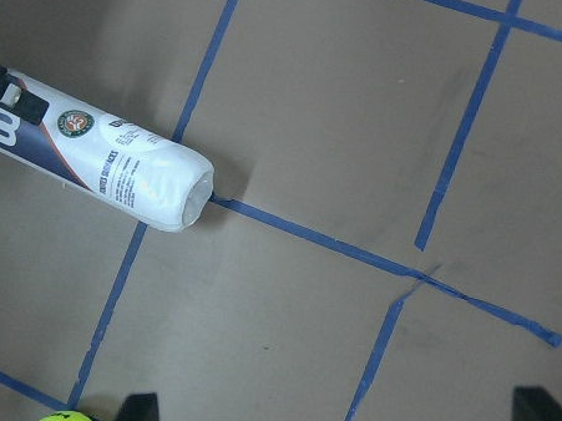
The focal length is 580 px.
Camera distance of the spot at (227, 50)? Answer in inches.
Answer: 21.3 in
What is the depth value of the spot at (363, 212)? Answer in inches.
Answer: 20.2 in
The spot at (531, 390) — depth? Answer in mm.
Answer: 141 mm
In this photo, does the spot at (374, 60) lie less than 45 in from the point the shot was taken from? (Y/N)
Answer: Y
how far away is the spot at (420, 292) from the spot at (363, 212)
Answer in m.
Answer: 0.085 m
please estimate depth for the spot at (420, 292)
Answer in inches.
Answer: 19.8 in
